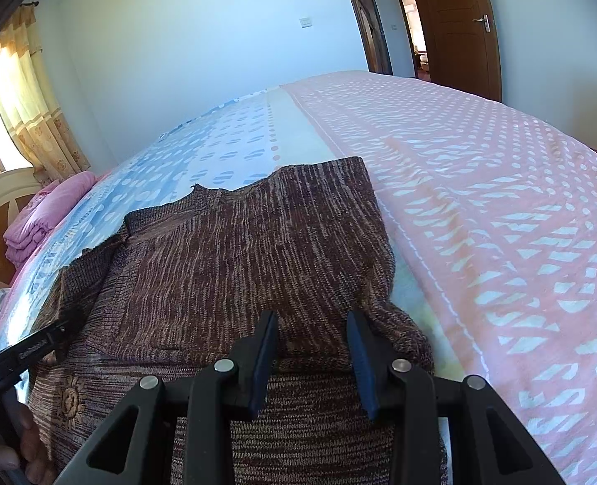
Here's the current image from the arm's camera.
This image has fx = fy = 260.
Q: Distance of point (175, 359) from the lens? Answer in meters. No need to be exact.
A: 0.12 meters
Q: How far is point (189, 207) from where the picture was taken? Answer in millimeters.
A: 260 millimeters
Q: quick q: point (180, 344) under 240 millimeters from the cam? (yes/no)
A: yes
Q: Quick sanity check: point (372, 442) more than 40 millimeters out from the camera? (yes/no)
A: yes
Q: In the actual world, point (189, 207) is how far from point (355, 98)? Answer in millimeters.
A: 402 millimeters
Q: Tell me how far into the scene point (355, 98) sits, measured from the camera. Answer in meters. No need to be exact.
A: 0.46 meters
